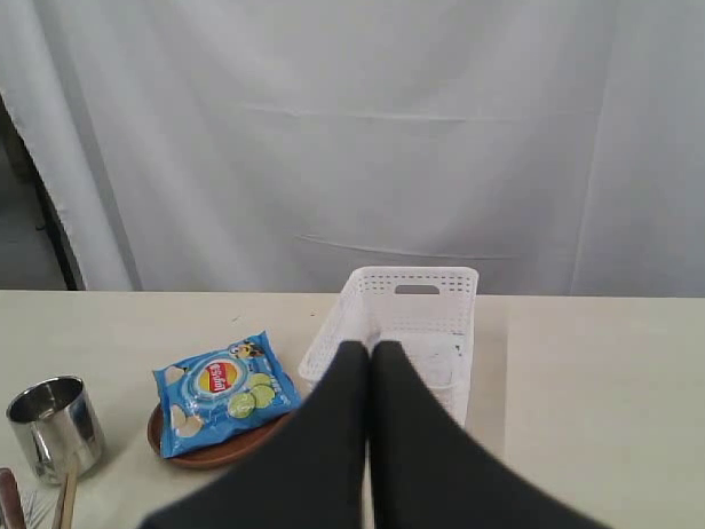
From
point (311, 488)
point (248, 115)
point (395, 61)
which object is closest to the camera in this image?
point (311, 488)

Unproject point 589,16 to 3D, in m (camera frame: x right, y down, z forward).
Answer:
(0.373, -0.390, 0.876)

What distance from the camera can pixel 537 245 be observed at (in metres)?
1.078

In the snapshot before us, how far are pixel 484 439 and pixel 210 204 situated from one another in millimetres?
860

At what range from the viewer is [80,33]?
1.073 m

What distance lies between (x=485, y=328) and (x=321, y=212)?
55.7 centimetres

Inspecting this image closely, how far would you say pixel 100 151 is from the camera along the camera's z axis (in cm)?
119.8

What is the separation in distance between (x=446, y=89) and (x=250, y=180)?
44.1 cm

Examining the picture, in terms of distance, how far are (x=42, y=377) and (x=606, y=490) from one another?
0.644m

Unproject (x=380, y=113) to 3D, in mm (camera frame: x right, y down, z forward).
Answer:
(52, -280, 1039)

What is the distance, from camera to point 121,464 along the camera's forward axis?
0.567 metres

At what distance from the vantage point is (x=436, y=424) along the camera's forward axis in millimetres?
84

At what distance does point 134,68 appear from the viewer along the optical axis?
3.647ft

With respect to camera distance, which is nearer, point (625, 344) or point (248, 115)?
point (625, 344)

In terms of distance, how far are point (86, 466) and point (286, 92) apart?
2.420 feet

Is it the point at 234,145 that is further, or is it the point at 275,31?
the point at 234,145

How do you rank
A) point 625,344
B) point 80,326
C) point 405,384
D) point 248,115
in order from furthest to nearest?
point 248,115, point 80,326, point 625,344, point 405,384

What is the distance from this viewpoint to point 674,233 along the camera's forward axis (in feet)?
3.254

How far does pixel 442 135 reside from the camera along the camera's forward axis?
40.50 inches

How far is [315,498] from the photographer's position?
62 millimetres

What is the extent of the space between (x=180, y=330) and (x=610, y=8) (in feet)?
2.638

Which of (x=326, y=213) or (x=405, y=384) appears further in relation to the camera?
(x=326, y=213)

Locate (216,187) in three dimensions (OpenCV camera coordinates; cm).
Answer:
(-28.7, -16.4, 119.2)
